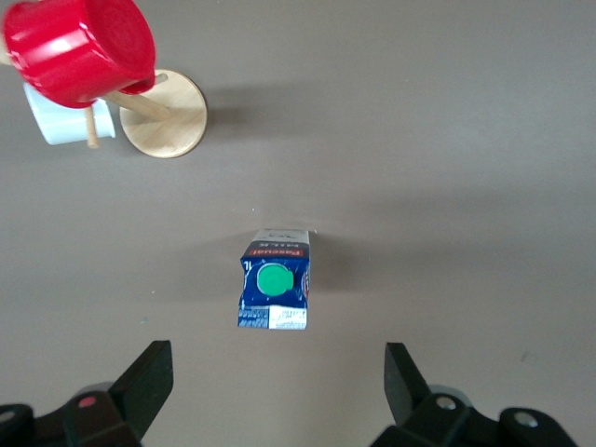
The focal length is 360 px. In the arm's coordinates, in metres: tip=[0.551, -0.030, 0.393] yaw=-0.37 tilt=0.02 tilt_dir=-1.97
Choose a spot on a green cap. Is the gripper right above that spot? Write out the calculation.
Green cap: pixel (274, 278)
Where the gripper would land: (291, 265)
Error right in the image ~ -0.018 m
Error up in the image ~ -0.012 m
Image right, in the arm's axes = (cos(yaw), sin(yaw)) = (cos(-0.37), sin(-0.37)) = (0.932, -0.362)
Image up, in the arm's axes = (-sin(yaw), cos(yaw)) = (0.362, 0.932)
Move = error right * image right + error up * image up = -0.018 * (0.932, -0.362) + (-0.012) * (0.362, 0.932) = (-0.021, -0.005) m
Goal = tip + move = (0.551, -0.030) + (-0.021, -0.005) = (0.530, -0.035) m
Length of the move = sqrt((-0.021)**2 + (-0.005)**2) = 0.022 m
Lined up (within 0.02 m)? 0.022 >= 0.02, so no
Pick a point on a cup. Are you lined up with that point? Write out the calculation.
Cup: pixel (62, 125)
Where the gripper would land: (291, 265)
Error right in the image ~ -0.232 m
Error up in the image ~ 0.147 m
Image right, in the arm's axes = (cos(yaw), sin(yaw)) = (cos(-0.37), sin(-0.37)) = (0.932, -0.362)
Image up, in the arm's axes = (-sin(yaw), cos(yaw)) = (0.362, 0.932)
Move = error right * image right + error up * image up = -0.232 * (0.932, -0.362) + 0.147 * (0.362, 0.932) = (-0.163, 0.221) m
Goal = tip + move = (0.551, -0.030) + (-0.163, 0.221) = (0.388, 0.191) m
Length of the move = sqrt((-0.163)**2 + 0.221**2) = 0.275 m
Lined up (within 0.02 m)? 0.275 >= 0.02, so no
